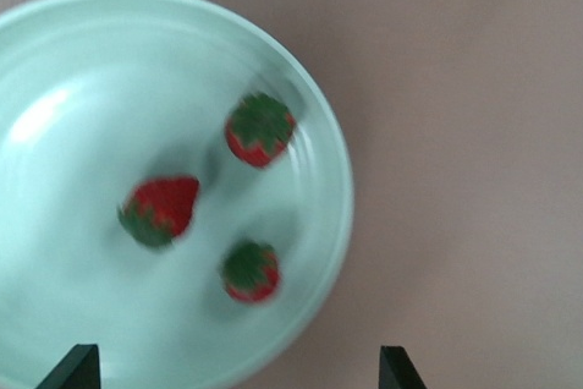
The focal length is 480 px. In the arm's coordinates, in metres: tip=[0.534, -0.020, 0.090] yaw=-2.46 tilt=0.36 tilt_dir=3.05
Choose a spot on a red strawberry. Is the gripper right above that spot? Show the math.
Red strawberry: pixel (154, 214)
Where the gripper would land: (205, 242)
Offset right in the picture ≈ -0.024 m
Offset up in the picture ≈ 0.030 m
Picture right, in the arm's axes = (cos(yaw), sin(yaw)) = (cos(-2.46), sin(-2.46)) = (-0.777, -0.630)
Picture up, in the arm's axes = (-sin(yaw), cos(yaw)) = (0.630, -0.777)
Move = offset right · picture right + offset up · picture up = -0.024 · (-0.777, -0.630) + 0.030 · (0.630, -0.777) = (0.038, -0.008) m
New position = tip + move = (0.534, -0.020) + (0.038, -0.008) = (0.572, -0.028) m
Length of the move = √(0.038² + (-0.008)²) = 0.039 m
Lined up (within 0.02 m)? 0.039 ≥ 0.02, so no
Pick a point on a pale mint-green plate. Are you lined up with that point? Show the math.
Pale mint-green plate: pixel (87, 92)
Where the gripper would land: (205, 242)
Offset right in the picture ≈ -0.047 m
Offset up in the picture ≈ 0.080 m
Picture right, in the arm's axes = (cos(yaw), sin(yaw)) = (cos(-2.46), sin(-2.46)) = (-0.777, -0.630)
Picture up, in the arm's axes = (-sin(yaw), cos(yaw)) = (0.630, -0.777)
Move = offset right · picture right + offset up · picture up = -0.047 · (-0.777, -0.630) + 0.080 · (0.630, -0.777) = (0.087, -0.033) m
New position = tip + move = (0.534, -0.020) + (0.087, -0.033) = (0.621, -0.053) m
Length of the move = √(0.087² + (-0.033)²) = 0.093 m
Lined up (within 0.02 m)? 0.093 ≥ 0.02, so no
